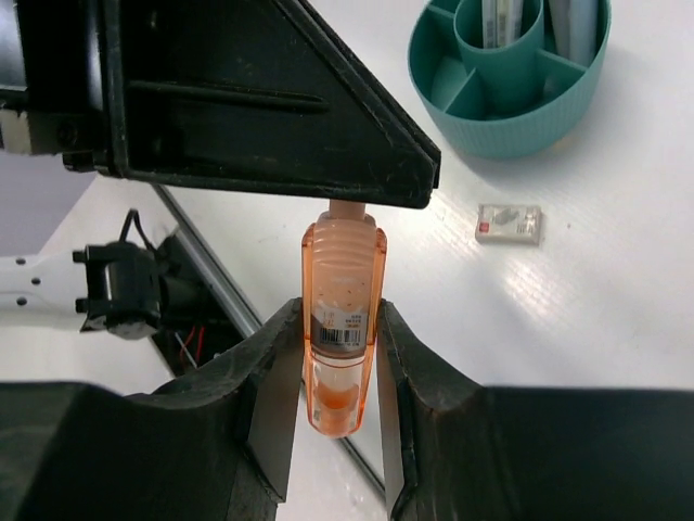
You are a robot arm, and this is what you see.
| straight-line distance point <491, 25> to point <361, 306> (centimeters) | 29.0 |
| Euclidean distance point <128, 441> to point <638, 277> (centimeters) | 38.8 |
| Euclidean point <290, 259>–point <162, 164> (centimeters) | 36.9 |
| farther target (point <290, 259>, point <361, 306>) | point <290, 259> |
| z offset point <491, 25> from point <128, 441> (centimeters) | 28.6 |
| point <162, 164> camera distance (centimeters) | 11.4 |
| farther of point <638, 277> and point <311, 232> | point <638, 277> |
